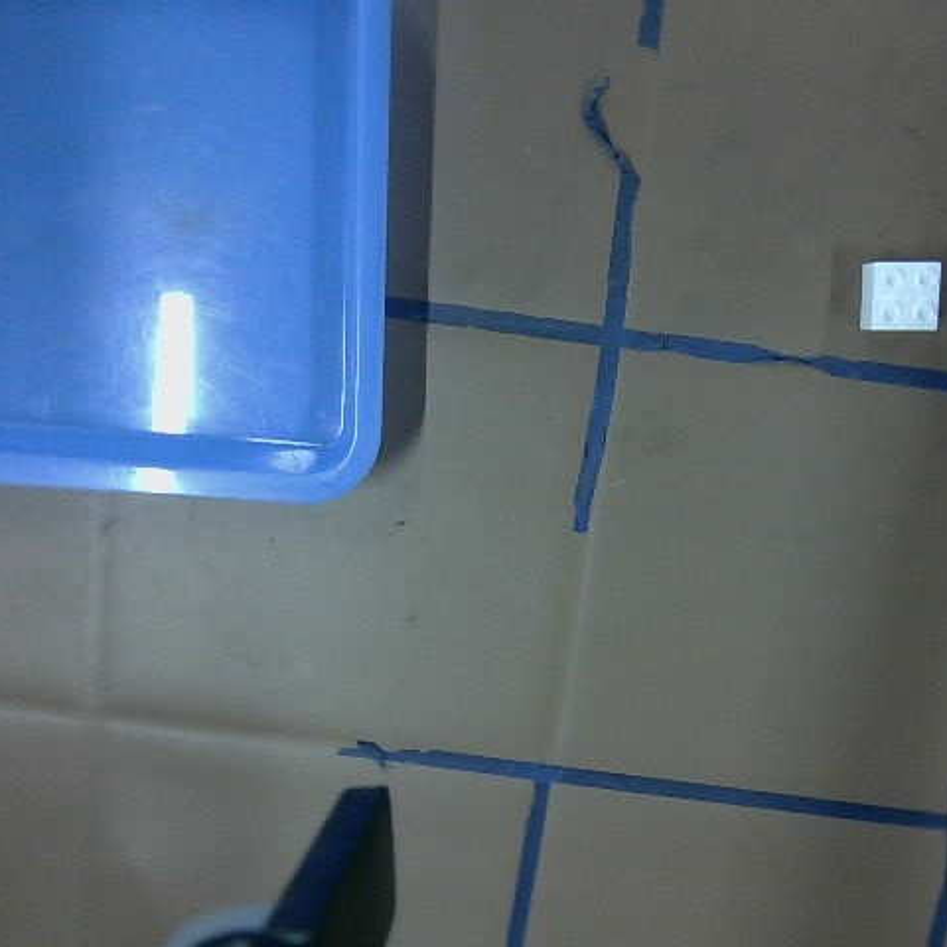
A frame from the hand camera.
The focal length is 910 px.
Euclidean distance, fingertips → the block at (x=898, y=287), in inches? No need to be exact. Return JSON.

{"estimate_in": 13}

